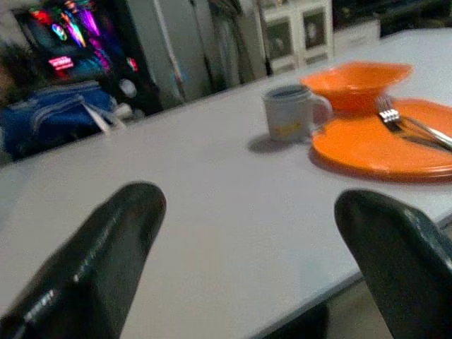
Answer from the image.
The mug measures 3.9 in across.
Measured from the camera, the fork at pixel (390,116) is 17.9 in away.
